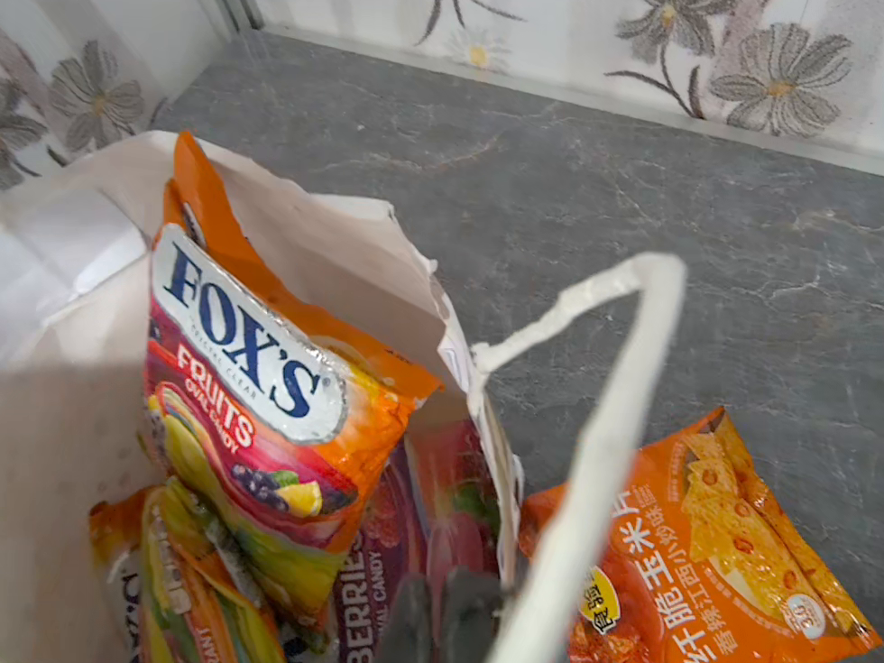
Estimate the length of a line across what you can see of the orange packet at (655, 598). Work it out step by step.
Actual size ≈ 13.5 cm
Opposite edges: (574, 639), (795, 529)
Size in the image = √((795 - 574)² + (639 - 529)²) = 247 px
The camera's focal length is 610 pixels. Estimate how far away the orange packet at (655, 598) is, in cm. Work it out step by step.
Depth = focal length · actual size / size in the image = 610 · 13.5 / 247 = 33.3 cm
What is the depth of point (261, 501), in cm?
21.4
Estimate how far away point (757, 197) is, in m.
0.492
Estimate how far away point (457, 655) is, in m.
0.075
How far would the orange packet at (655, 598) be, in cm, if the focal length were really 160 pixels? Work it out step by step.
Depth = focal length · actual size / size in the image = 160 · 13.5 / 247 = 8.7 cm
